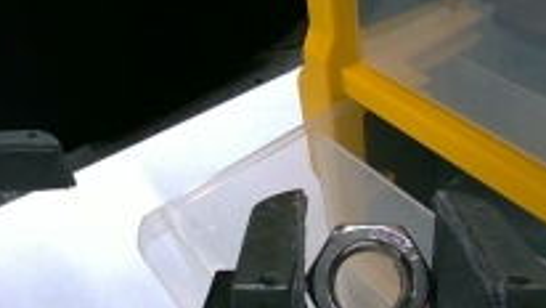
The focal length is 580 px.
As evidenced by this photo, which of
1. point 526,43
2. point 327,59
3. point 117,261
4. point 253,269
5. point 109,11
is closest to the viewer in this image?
point 253,269

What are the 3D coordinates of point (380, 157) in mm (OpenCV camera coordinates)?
(47, 2, 246)

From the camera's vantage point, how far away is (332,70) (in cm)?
21.9

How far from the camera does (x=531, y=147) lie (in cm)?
16.0

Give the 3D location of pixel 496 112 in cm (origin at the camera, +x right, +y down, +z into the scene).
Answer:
(6.6, -1.2, 16.6)

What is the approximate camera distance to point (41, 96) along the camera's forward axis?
79.9 centimetres

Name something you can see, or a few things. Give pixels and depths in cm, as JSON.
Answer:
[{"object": "steel nut", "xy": [372, 282], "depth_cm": 24.7}]

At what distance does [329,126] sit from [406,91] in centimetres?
3.7

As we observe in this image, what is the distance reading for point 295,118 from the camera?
40.8 cm

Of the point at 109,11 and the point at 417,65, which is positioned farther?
the point at 109,11

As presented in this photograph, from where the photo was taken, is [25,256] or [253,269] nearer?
[253,269]

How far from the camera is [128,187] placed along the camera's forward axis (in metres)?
0.378

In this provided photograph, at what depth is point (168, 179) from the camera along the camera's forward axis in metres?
0.378

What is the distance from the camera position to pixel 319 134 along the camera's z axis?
0.225 metres

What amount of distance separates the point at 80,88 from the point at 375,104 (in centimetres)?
69.2

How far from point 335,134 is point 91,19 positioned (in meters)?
0.651

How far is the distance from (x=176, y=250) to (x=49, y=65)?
0.671 meters

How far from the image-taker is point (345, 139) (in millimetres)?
234
